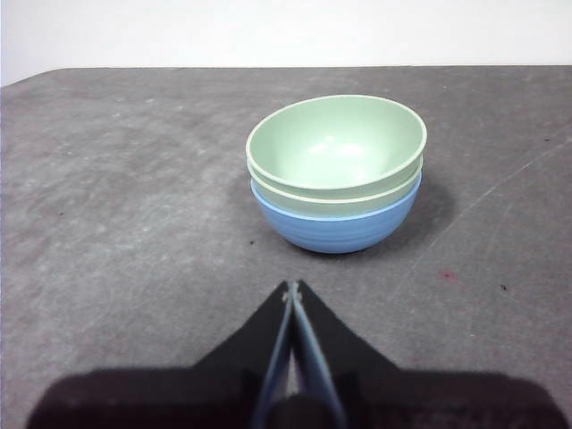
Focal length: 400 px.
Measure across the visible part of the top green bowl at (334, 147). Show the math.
Real size ≈ 12.7 cm
Opposite edges: (247, 146), (423, 146)
Apparent size = 423 − 247 = 176 px
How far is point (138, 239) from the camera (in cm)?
37.0
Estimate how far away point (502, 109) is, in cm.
51.7
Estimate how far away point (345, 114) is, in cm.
34.5
